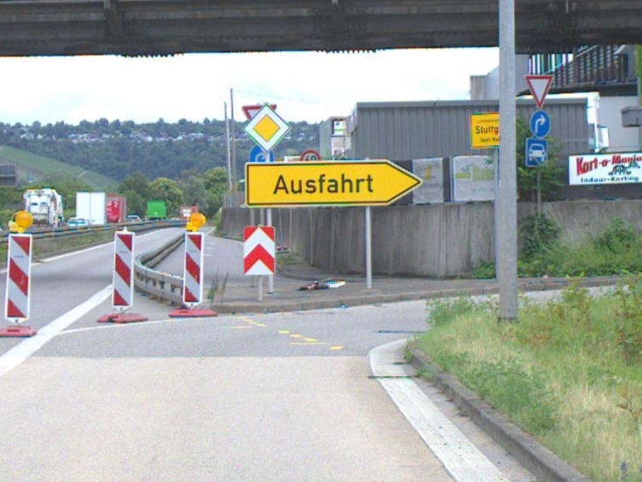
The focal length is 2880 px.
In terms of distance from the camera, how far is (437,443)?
19.4m

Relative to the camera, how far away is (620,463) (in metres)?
16.0

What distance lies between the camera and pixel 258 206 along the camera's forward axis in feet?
150

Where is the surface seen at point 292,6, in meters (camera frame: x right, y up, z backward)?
(-0.64, 5.21, -64.69)

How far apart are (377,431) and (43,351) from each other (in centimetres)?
1182

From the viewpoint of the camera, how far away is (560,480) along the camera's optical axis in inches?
648

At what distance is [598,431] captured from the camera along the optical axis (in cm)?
1754

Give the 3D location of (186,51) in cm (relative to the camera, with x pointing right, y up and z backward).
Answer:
(-331, 463, -7110)

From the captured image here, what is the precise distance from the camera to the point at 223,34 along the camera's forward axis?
216 ft

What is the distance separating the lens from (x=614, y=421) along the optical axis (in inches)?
716

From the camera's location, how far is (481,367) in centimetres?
2542

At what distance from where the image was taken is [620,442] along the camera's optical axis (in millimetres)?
16590

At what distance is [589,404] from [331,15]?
153ft

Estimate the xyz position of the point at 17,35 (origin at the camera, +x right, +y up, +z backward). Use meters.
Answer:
(-6.98, 4.67, -66.01)
